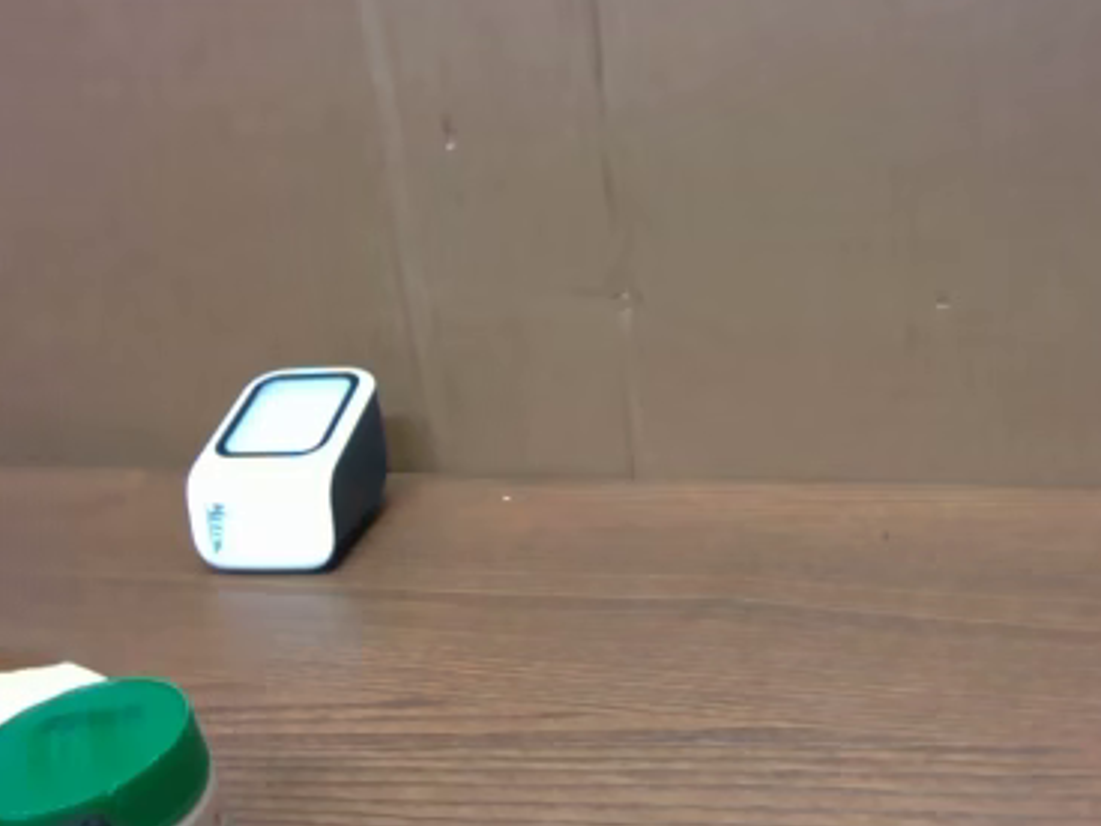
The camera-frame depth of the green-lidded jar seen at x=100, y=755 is 29 centimetres.
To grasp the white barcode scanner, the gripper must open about 11 centimetres.
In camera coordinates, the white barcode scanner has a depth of 55 centimetres.
